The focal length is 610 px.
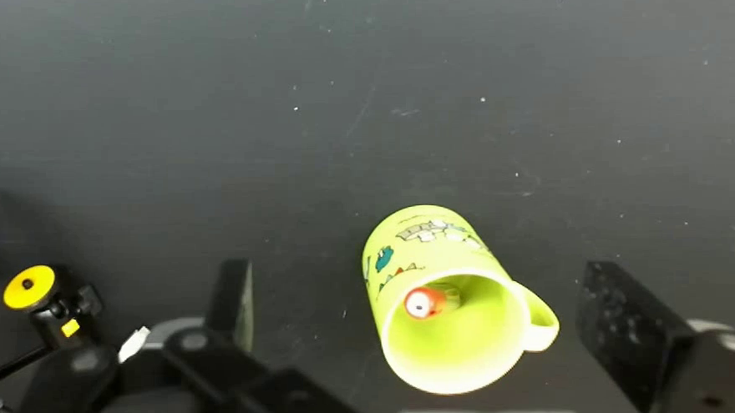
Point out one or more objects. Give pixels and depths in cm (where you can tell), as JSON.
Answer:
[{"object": "cup", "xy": [418, 243], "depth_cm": 37.8}, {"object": "pen", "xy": [425, 302]}, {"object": "yellow-capped clamp", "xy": [29, 287], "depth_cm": 38.0}]

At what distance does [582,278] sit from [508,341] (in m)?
0.126

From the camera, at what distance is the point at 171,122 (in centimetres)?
38.3

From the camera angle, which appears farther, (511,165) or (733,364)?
(511,165)

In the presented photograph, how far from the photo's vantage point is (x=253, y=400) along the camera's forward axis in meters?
0.090

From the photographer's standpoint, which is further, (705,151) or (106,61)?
(705,151)

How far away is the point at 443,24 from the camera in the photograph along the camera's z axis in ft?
1.266

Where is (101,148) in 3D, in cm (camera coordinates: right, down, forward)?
(-17.3, -3.8, 38.3)

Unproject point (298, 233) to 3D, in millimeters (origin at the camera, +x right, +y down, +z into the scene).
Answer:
(-49, 19, 426)

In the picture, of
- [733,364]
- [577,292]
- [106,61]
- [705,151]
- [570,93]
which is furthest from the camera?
[577,292]

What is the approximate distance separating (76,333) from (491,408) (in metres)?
0.328

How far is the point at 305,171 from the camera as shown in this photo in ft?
1.340

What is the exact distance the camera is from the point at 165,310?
17.10 inches

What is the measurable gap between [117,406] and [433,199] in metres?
0.343

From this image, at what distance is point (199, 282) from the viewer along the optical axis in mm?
429

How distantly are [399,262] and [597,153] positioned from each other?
0.165m

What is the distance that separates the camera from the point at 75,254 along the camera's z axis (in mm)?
408

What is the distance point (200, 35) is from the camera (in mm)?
366
